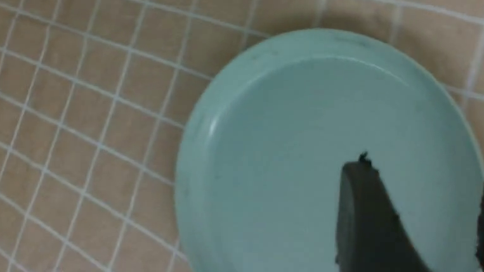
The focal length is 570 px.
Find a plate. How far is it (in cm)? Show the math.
Location: (323, 97)
Edges: (179, 155), (480, 155)
Apparent size = 480 - 179 = 301 px
True size ≈ 18.6 cm
Distance = focal length · true size / apparent size = 570 · 18.6 / 301 = 35.2 cm
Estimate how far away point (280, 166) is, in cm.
35.8
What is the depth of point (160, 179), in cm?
41.4
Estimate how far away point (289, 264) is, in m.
0.342
